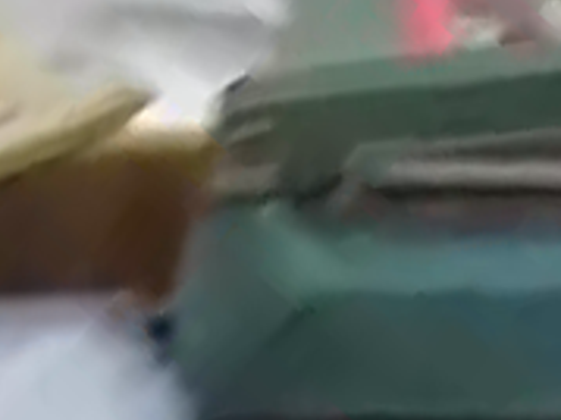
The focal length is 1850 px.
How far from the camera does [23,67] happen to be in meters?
0.743

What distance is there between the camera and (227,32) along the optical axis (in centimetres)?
151.2

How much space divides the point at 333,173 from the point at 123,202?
0.107m

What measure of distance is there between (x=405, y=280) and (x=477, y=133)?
0.189 ft

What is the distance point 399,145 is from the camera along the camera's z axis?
642 millimetres

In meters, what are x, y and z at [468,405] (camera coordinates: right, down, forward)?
(0.067, 0.070, 0.658)

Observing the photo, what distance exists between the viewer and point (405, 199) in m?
0.645

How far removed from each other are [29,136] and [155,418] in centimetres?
14.6

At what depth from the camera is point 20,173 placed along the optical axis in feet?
2.310

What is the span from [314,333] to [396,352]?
0.097 feet

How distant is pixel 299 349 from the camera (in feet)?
2.135

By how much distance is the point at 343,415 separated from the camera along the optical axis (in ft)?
2.150

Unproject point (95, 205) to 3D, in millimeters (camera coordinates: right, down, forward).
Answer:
(-70, -2, 714)

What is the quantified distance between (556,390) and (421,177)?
9.2 centimetres

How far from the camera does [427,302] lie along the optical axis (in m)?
0.651

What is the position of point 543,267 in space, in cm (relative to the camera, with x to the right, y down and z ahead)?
(9.3, 2.0, 65.0)

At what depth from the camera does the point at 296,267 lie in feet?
2.116
